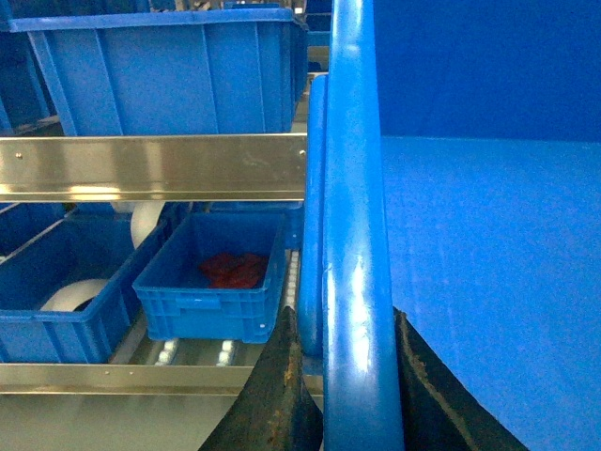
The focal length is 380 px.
which is nearer, the point at (521, 272) or the point at (334, 392)
Reply in plain English. Answer: Looks like the point at (334, 392).
Please compare the point at (442, 279) and the point at (127, 139) and say which is nearer to the camera. Reply in plain English. Answer: The point at (442, 279) is the nearer one.
How far does the camera sit from the point at (394, 423)? Reply in plain English. Answer: Approximately 6.9 centimetres.
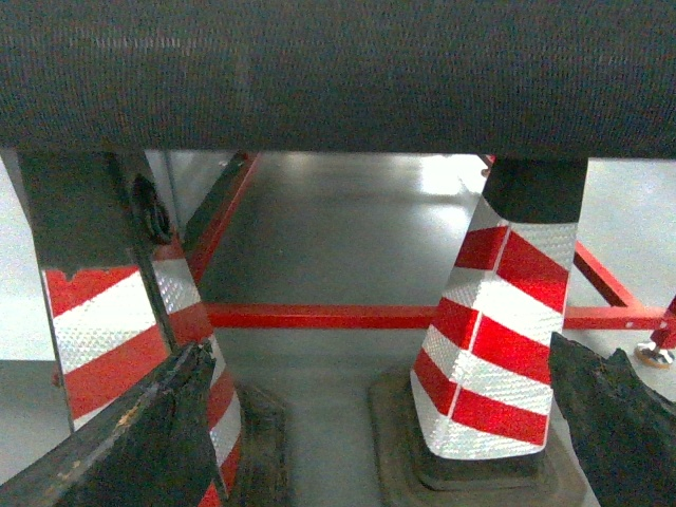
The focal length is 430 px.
which is nearer, the point at (235, 37) or the point at (552, 459)
Reply in plain English. Answer: Looks like the point at (235, 37).
Please compare the point at (408, 438) and the point at (468, 281) and say which is nearer to the camera. Reply in plain English. Answer: The point at (468, 281) is the nearer one.
How far does the camera sit from the point at (102, 389)? Reply in plain English. Answer: Approximately 48.0 centimetres.
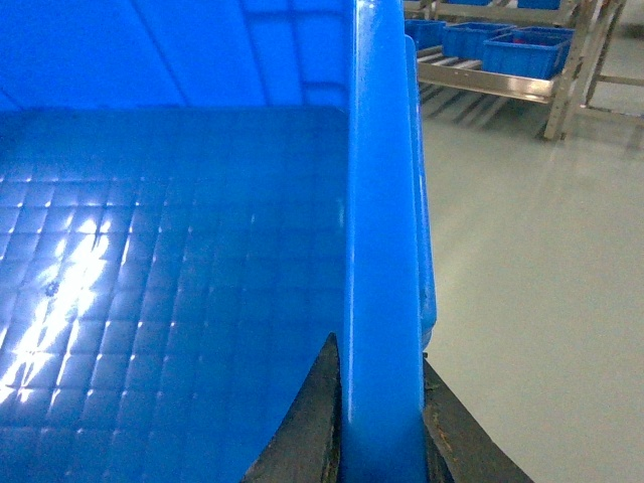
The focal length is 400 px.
which is nearer, the point at (176, 389) or the point at (236, 110)
Reply in plain English. Answer: Looks like the point at (176, 389).
Please compare the point at (40, 177) and the point at (303, 464) and say which is nearer to the camera. Reply in plain English. Answer: The point at (303, 464) is the nearer one.
How far does the camera sit from the point at (255, 16)? Reply in plain English. Answer: Approximately 24.6 centimetres.
